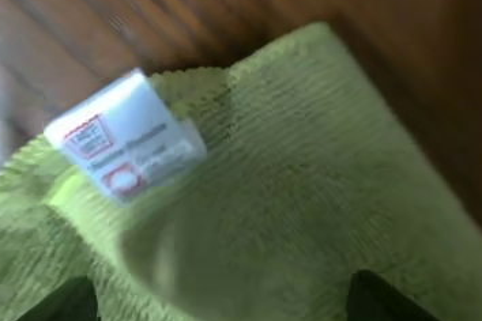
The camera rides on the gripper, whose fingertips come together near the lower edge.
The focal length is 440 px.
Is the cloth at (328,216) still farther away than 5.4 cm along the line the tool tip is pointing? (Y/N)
N
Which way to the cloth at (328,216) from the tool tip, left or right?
Right for the cloth at (328,216).
